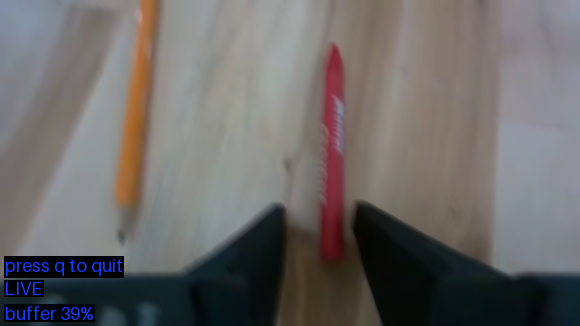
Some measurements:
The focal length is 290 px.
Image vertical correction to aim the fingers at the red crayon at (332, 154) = Up.
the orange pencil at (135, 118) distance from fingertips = 0.083 meters.
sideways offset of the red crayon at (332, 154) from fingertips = 0.004 meters right.
